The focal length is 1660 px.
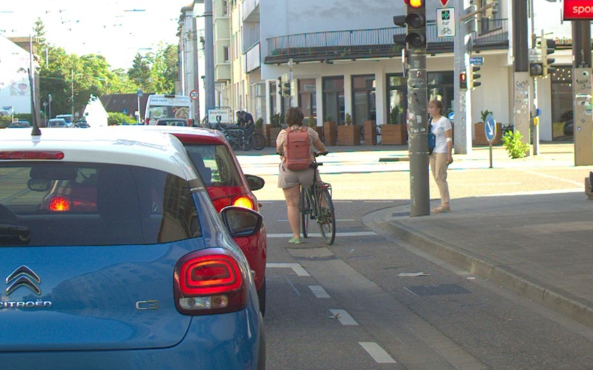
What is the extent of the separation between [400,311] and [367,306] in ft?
1.59

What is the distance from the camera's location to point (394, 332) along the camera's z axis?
12.1 meters

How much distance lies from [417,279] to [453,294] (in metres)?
1.48

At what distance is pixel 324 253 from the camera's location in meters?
19.3

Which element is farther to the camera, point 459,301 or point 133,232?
point 459,301

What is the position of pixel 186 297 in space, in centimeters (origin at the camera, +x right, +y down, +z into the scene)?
(-38, 39, 574)

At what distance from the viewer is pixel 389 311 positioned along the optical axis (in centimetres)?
1352

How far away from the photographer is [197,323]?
5.78 metres

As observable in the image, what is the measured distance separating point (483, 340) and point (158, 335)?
6.15 m

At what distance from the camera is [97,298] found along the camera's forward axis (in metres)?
5.62

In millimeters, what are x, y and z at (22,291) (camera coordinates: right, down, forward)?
(-922, 356, 5567)

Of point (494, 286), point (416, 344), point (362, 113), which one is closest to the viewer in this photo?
point (416, 344)

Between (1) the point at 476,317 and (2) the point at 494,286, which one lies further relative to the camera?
(2) the point at 494,286

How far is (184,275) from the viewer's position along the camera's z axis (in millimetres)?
5733

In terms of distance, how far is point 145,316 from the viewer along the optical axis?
5652mm

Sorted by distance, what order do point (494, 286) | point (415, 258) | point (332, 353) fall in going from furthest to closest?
point (415, 258), point (494, 286), point (332, 353)

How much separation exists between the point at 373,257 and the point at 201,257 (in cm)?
1255

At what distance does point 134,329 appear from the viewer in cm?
563

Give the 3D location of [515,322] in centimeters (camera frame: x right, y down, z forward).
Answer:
(161, 100, 1219)

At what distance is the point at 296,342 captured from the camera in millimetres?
11445

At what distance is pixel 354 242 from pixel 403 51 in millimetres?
46262

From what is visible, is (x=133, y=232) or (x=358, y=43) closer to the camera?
(x=133, y=232)

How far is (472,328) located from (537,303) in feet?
5.31
